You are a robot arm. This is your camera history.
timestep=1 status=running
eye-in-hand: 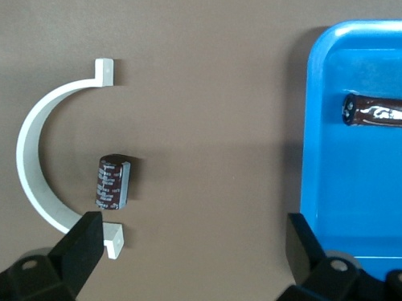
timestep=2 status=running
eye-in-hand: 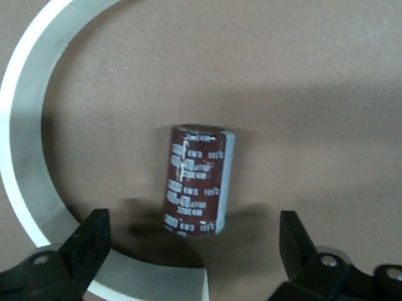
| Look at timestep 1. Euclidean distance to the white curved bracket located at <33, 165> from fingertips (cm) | 22.3 |
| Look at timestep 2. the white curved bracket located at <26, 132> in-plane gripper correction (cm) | left by 8.0, then up by 5.3 |
